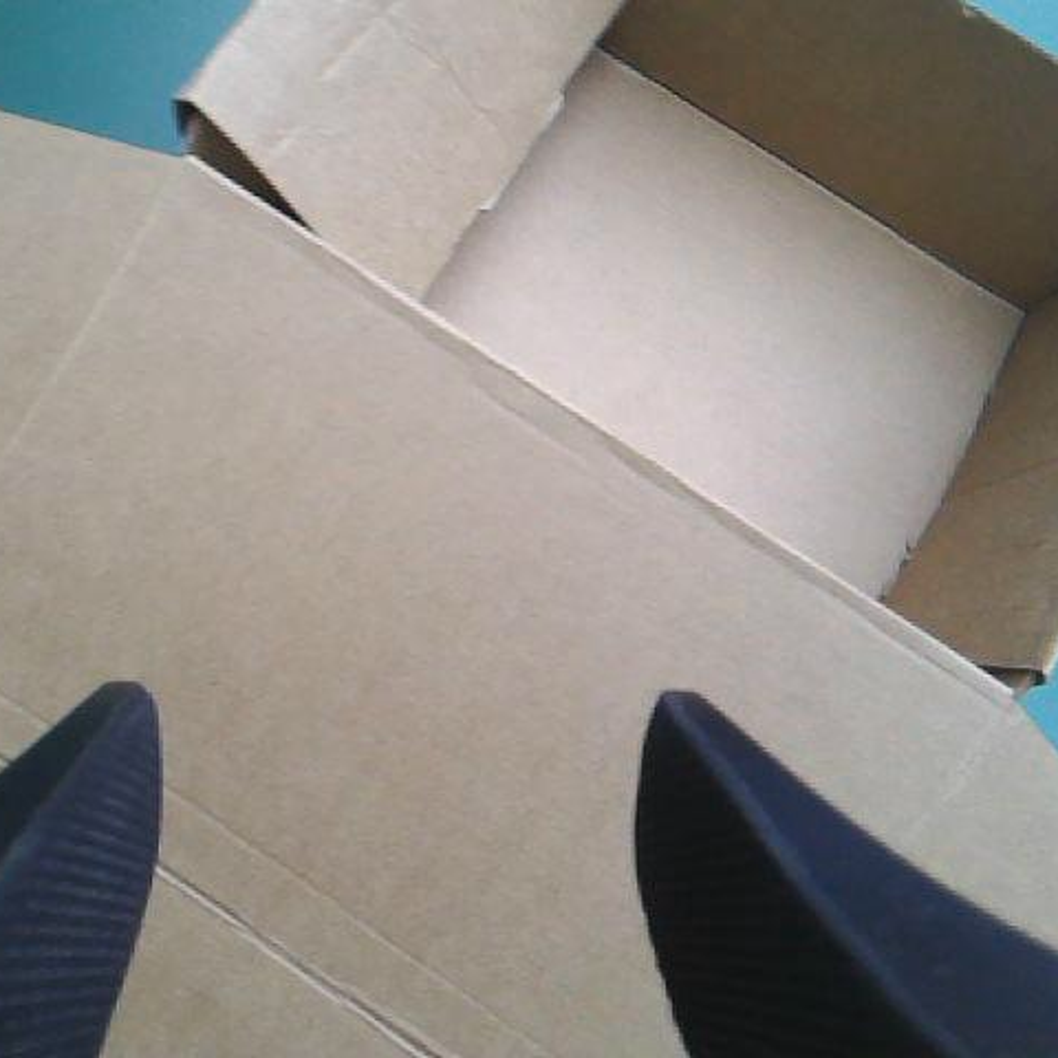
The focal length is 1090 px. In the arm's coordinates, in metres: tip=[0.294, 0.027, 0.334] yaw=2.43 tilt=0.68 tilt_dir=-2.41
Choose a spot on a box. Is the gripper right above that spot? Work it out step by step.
Box: at (67, 417)
Spot straight below the gripper: (313, 805)
Gap right in the picture ≈ -0.078 m
Gap up in the picture ≈ 0.109 m
Picture right, in the arm's axes = (cos(yaw), sin(yaw)) = (cos(2.43), sin(2.43)) = (-0.757, 0.653)
Picture up, in the arm's axes = (-sin(yaw), cos(yaw)) = (-0.653, -0.757)
Move = gap right × picture right + gap up × picture up = -0.078 × (-0.757, 0.653) + 0.109 × (-0.653, -0.757) = (-0.012, -0.133) m
Target = tip + move = (0.294, 0.027) + (-0.012, -0.133) = (0.282, -0.106) m
Length of the move = √((-0.012)² + (-0.133)²) = 0.134 m
Lined up (within 0.02 m)? 0.134 ≥ 0.02, so no
